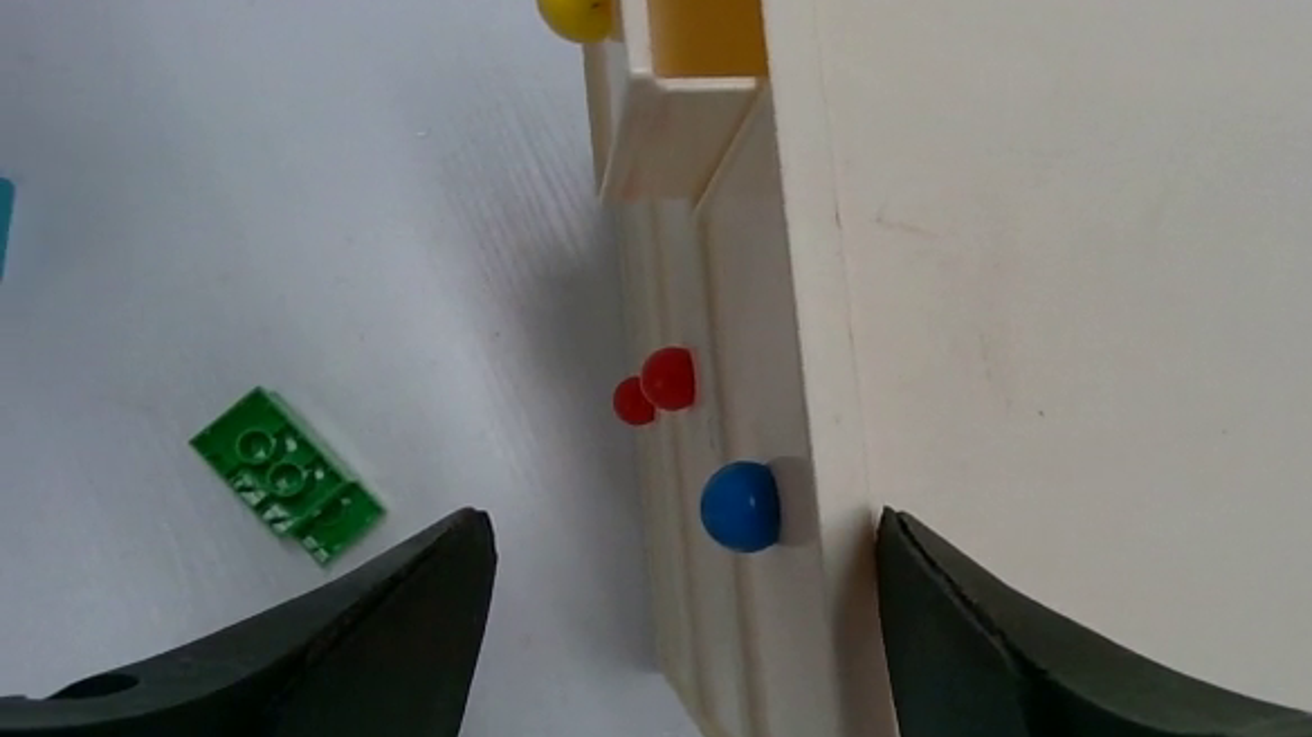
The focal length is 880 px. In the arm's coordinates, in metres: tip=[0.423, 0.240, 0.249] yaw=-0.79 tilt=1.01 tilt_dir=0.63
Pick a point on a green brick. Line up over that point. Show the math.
Green brick: pixel (281, 470)
Going straight down, the gripper lands at: (574, 526)
Offset right in the picture ≈ -0.110 m
Offset up in the picture ≈ 0.019 m
Picture right, in the arm's axes = (cos(yaw), sin(yaw)) = (cos(-0.79), sin(-0.79)) = (0.704, -0.710)
Picture up, in the arm's axes = (-sin(yaw), cos(yaw)) = (0.710, 0.704)
Move = offset right · picture right + offset up · picture up = -0.110 · (0.704, -0.710) + 0.019 · (0.710, 0.704) = (-0.064, 0.091) m
Target = tip + move = (0.423, 0.240) + (-0.064, 0.091) = (0.359, 0.331) m
Length of the move = √((-0.064)² + 0.091²) = 0.111 m
Lined up to begin with (within 0.02 m)? 0.111 ≥ 0.02, so no
